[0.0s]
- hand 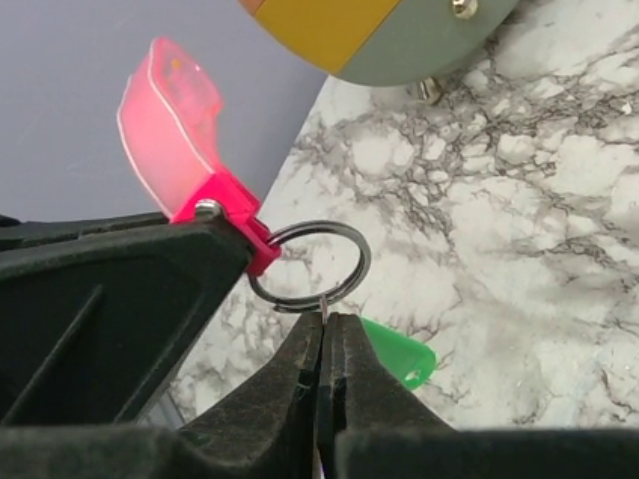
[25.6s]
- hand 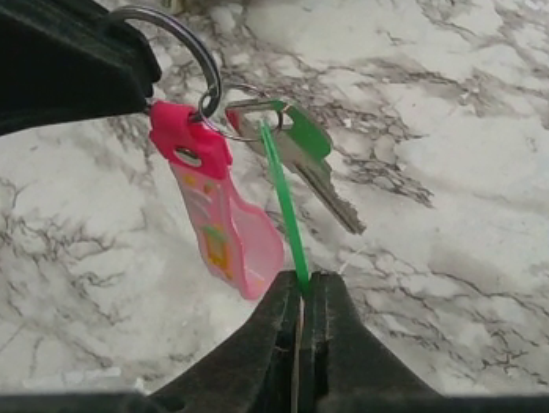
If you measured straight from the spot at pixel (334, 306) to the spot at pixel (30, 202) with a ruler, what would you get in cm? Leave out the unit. 39.6
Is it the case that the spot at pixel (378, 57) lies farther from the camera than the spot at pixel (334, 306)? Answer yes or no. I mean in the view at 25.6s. Yes.
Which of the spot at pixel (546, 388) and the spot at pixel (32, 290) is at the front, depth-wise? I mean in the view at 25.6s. spot at pixel (546, 388)
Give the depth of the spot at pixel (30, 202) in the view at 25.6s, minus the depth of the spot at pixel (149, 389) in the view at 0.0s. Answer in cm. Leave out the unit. 32.4
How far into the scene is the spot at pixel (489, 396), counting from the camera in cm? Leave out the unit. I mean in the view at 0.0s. 34.6
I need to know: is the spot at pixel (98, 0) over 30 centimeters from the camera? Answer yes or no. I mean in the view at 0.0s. Yes.
